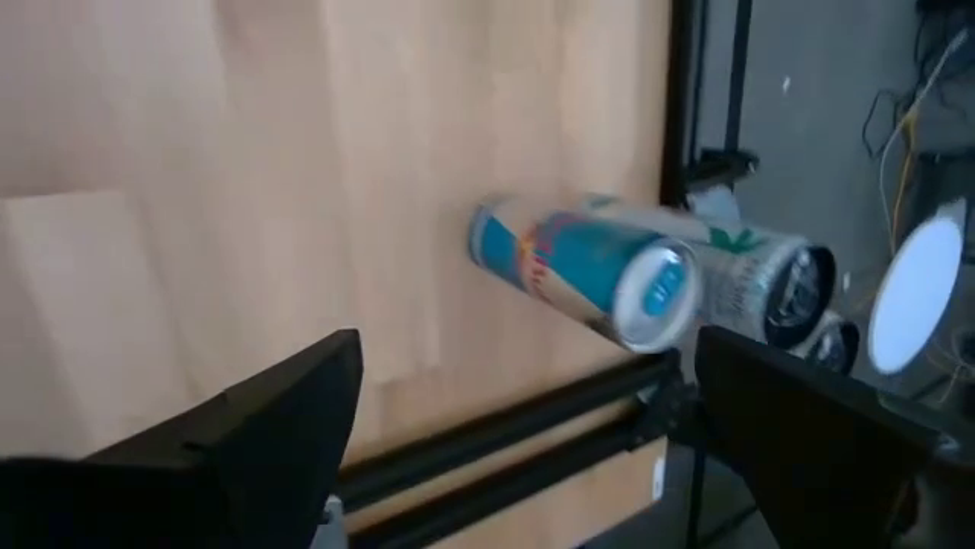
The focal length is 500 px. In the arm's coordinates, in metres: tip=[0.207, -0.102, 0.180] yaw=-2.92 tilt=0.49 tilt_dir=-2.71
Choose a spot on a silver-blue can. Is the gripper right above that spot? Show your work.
Silver-blue can: at (611, 272)
Spot straight below the gripper: (337, 227)
Gap right in the picture ≈ 0.089 m
Gap up in the picture ≈ -0.008 m
Picture right, in the arm's axes = (cos(yaw), sin(yaw)) = (cos(-2.92), sin(-2.92)) = (-0.976, -0.220)
Picture up, in the arm's axes = (-sin(yaw), cos(yaw)) = (0.220, -0.976)
Move = gap right × picture right + gap up × picture up = 0.089 × (-0.976, -0.220) + (-0.008) × (0.220, -0.976) = (-0.089, -0.012) m
Target = tip + move = (0.207, -0.102) + (-0.089, -0.012) = (0.118, -0.114) m
Length of the move = √((-0.089)² + (-0.012)²) = 0.090 m
Lined up (within 0.02 m)? 0.090 ≥ 0.02, so no
